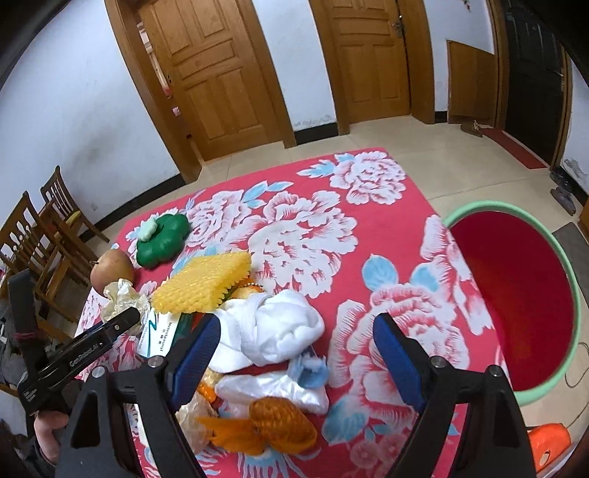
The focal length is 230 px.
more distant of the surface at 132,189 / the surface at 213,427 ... the surface at 132,189
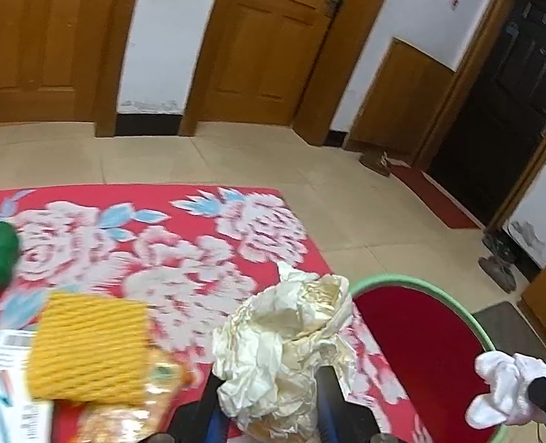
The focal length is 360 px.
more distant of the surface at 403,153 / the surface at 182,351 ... the surface at 403,153
